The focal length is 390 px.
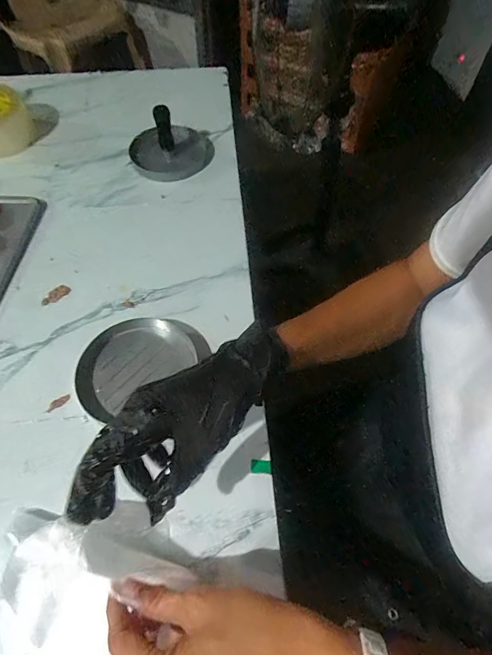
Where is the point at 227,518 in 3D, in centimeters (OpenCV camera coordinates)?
(-1.5, 15.9, 32.5)

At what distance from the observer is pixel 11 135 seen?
0.574 metres

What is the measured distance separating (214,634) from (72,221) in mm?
468

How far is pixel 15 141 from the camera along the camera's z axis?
592 millimetres

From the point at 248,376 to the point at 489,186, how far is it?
20.8 centimetres

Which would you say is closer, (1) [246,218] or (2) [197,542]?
(2) [197,542]

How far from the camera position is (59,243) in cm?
48.4

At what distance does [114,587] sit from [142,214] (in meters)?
0.413

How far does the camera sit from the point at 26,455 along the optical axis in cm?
35.3

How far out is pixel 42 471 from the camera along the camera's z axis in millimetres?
344

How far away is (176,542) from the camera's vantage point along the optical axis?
1.034 ft

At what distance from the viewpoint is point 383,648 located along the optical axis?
8.95 inches

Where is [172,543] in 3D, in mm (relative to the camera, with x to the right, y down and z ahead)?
(-59, 174, 315)

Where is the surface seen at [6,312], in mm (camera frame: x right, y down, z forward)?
(-262, -17, 427)

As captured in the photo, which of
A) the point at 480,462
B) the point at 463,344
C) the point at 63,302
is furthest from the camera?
the point at 63,302

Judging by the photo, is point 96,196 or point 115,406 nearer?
point 115,406

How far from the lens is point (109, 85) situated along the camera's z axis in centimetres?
69.6

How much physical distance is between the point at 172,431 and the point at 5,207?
1.392 feet

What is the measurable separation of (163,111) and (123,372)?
14.10 inches

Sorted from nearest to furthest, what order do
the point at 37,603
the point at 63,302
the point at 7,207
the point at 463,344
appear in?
the point at 463,344
the point at 37,603
the point at 63,302
the point at 7,207

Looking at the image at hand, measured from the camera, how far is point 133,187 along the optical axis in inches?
21.35

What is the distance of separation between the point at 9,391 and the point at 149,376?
13.6 cm

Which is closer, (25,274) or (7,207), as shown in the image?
(25,274)
